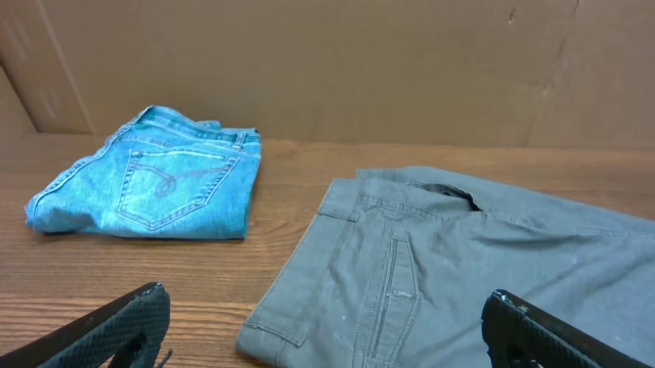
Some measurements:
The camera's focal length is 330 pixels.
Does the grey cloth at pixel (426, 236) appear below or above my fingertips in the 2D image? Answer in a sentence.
The grey cloth at pixel (426, 236) appears above the fingertips in the 2D image.
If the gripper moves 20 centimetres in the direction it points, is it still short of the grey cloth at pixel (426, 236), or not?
Yes.
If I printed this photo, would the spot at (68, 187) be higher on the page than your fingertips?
Yes.
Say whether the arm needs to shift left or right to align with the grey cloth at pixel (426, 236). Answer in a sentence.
In the photo, the grey cloth at pixel (426, 236) is found to the right of the gripper.
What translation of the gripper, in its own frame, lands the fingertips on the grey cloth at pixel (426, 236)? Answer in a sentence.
The fingertips will meet the grey cloth at pixel (426, 236) after a gripper-frame move of 11.1 centimetres right, 14.9 centimetres down and 24.5 centimetres forward.
